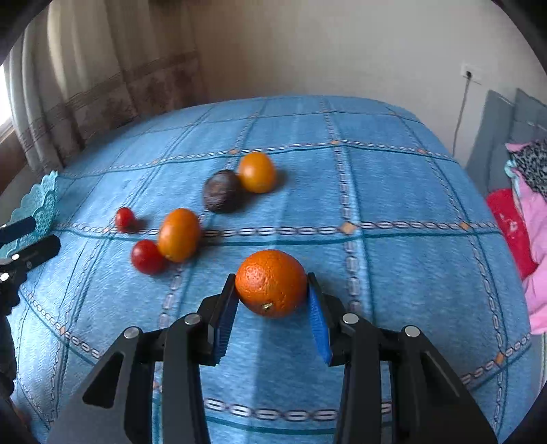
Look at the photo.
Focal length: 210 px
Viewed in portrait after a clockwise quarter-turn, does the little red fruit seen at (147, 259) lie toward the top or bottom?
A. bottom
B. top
B
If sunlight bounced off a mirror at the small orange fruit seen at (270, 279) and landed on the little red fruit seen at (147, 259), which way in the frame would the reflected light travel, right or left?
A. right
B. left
B
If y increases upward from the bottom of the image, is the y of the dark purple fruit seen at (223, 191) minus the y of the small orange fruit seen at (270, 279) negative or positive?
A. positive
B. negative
A
